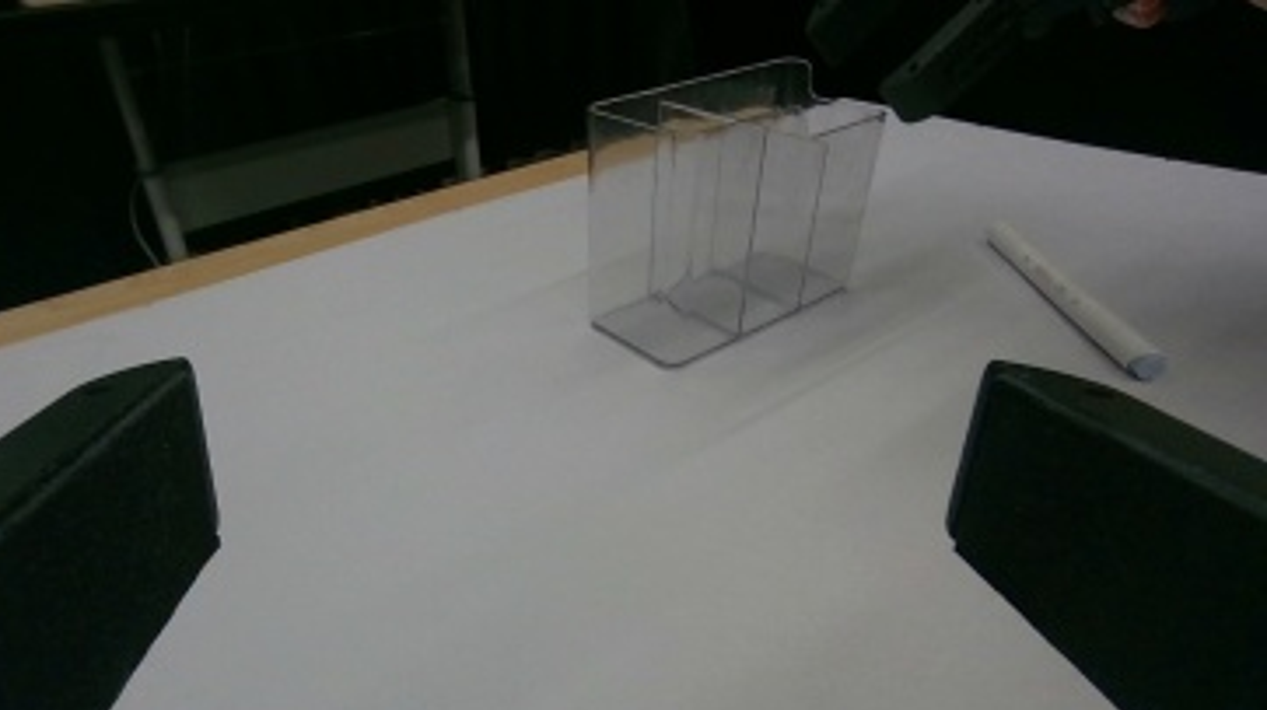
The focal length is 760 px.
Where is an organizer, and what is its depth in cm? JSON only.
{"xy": [729, 211], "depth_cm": 31.2}
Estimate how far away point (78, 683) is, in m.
0.066
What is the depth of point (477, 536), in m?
0.265
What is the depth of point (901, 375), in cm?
32.5
